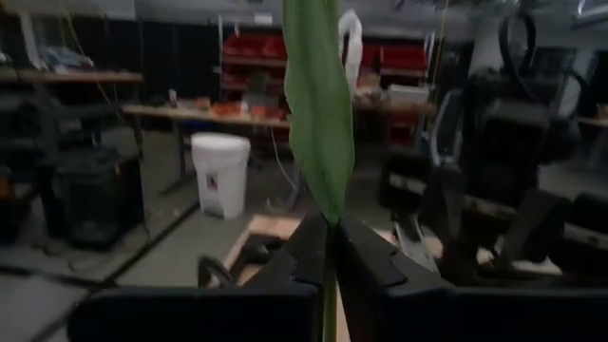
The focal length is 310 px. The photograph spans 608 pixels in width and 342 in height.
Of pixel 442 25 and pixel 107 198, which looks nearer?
pixel 107 198

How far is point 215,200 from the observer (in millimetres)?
2323

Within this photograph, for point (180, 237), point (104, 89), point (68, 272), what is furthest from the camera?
point (104, 89)

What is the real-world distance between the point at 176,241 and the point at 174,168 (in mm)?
1391

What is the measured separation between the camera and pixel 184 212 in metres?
2.349

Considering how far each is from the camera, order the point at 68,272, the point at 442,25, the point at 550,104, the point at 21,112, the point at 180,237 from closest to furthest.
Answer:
1. the point at 550,104
2. the point at 68,272
3. the point at 180,237
4. the point at 21,112
5. the point at 442,25

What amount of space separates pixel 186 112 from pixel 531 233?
2.602 metres

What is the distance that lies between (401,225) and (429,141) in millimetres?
2540

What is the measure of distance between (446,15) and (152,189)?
3954 mm

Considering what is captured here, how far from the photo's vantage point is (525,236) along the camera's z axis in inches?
8.69

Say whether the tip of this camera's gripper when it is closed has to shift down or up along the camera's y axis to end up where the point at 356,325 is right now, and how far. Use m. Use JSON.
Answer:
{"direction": "down", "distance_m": 0.021}

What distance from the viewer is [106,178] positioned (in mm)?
1764

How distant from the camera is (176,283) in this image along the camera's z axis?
1.614 m

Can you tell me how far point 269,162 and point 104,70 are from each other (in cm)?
185.7

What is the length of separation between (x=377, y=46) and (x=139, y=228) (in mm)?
3237

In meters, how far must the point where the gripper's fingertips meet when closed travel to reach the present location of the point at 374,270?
0.044

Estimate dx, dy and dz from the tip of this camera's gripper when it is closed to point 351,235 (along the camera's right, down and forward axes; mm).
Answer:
(2, -2, -24)

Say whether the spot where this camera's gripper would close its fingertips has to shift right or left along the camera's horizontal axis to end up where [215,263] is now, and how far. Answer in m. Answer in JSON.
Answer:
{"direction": "left", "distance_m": 0.150}

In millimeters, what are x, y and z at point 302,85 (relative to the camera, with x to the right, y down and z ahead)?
(-1, -28, 97)

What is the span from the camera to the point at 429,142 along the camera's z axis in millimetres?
2953

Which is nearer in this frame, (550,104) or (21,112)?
(550,104)

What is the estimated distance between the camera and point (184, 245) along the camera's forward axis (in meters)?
1.948

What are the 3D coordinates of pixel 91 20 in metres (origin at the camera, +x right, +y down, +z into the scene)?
(-2.627, -1.876, 3.723)

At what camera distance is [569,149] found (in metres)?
0.243

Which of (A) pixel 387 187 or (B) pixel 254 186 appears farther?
(B) pixel 254 186

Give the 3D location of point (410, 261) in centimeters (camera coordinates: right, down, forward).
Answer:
(2.3, 2.0, 6.9)

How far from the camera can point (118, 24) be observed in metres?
3.702
